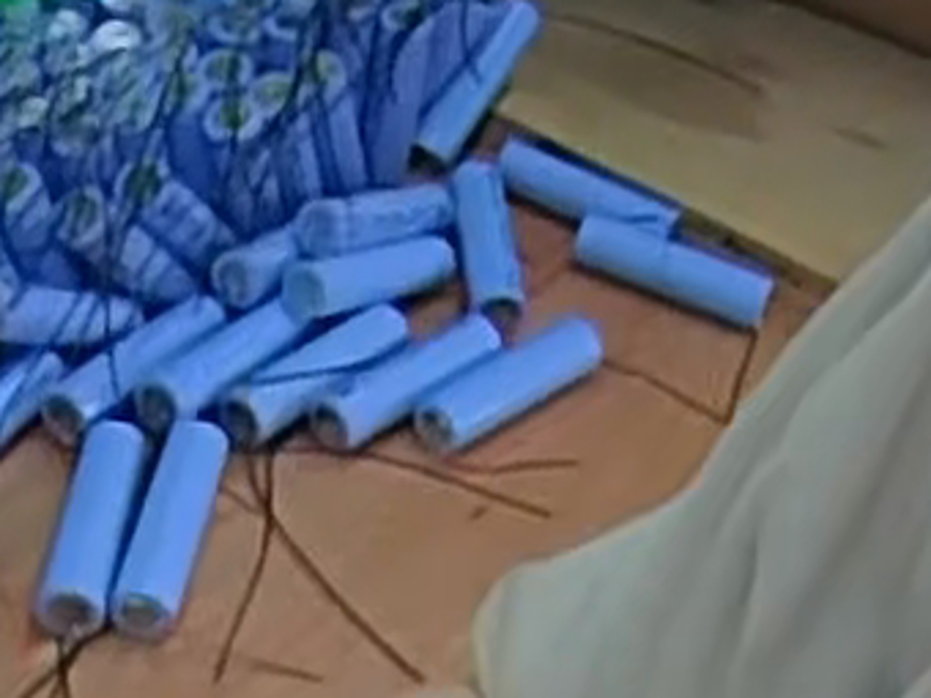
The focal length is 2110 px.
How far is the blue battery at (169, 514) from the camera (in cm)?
58.5
